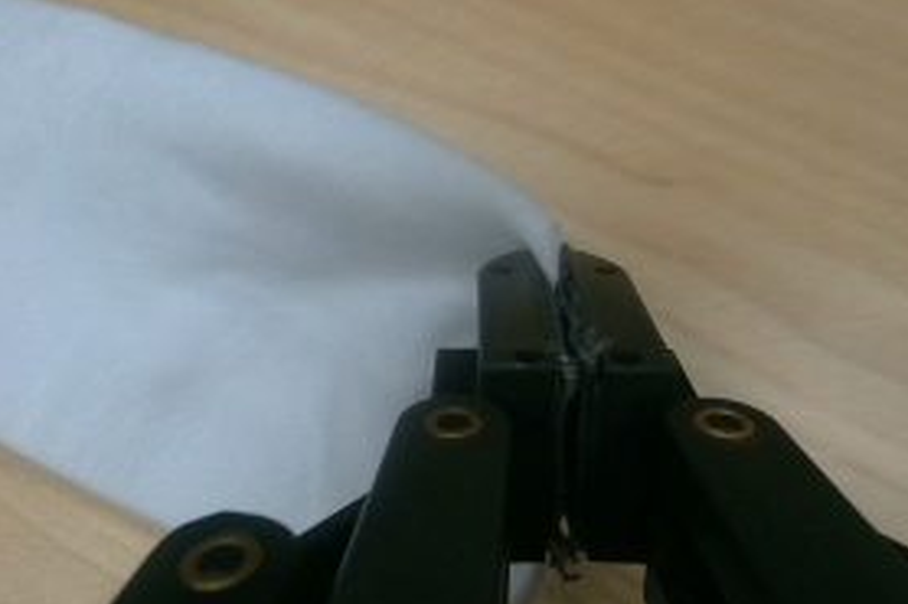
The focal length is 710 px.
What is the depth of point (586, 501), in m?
0.080
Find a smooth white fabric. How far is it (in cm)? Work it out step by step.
Pixel: (132, 253)
Endpoints: (15, 450), (184, 43)
Size in the image = sqrt((184 - 15)^2 + (450 - 43)^2) = 441 px
True size: about 8.7 cm
Depth = focal length * true size / size in the image = 710 * 8.7 / 441 = 14.0 cm
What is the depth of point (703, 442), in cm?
6.8
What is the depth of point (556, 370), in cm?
7.8
